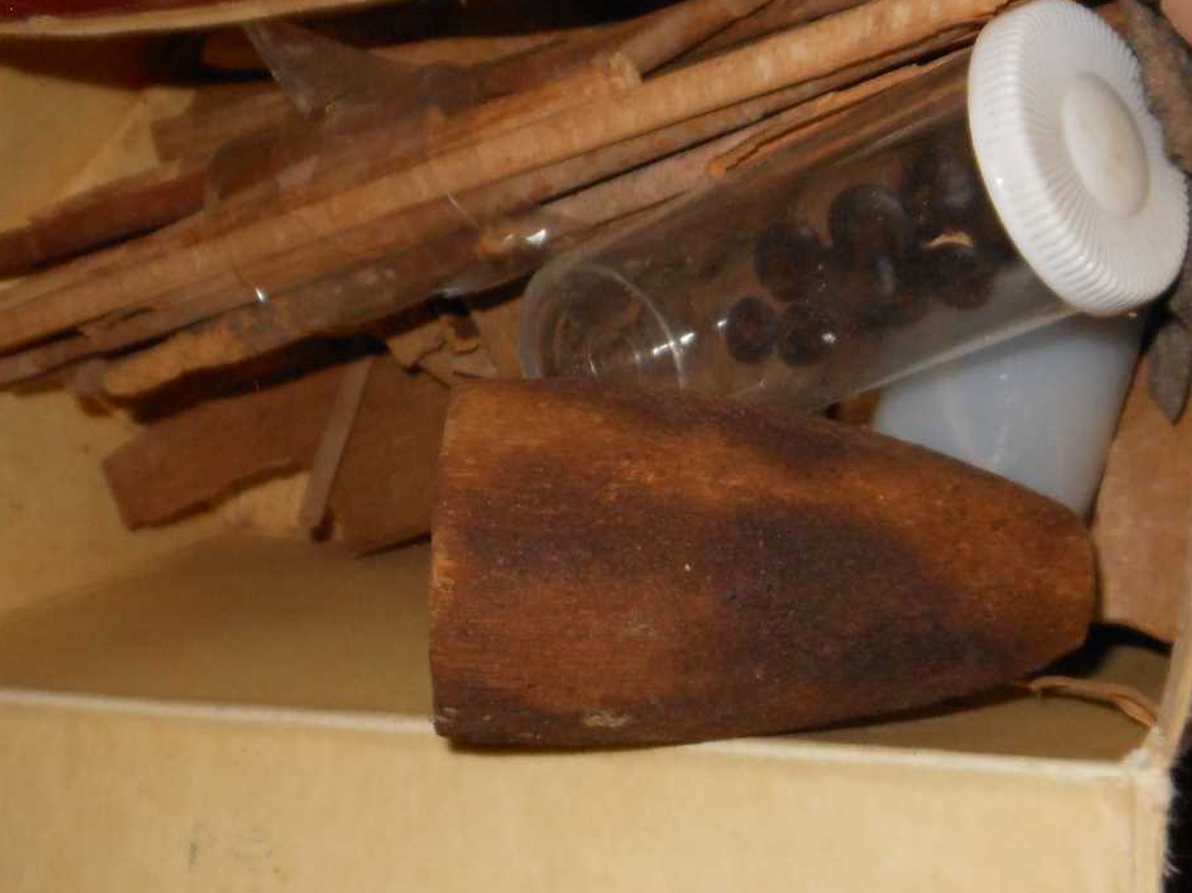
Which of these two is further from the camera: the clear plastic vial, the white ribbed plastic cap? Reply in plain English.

The clear plastic vial is the farther one.

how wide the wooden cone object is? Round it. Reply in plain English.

Approximately 4 cm.

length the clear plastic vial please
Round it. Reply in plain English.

I make the clear plastic vial about 11 cm.

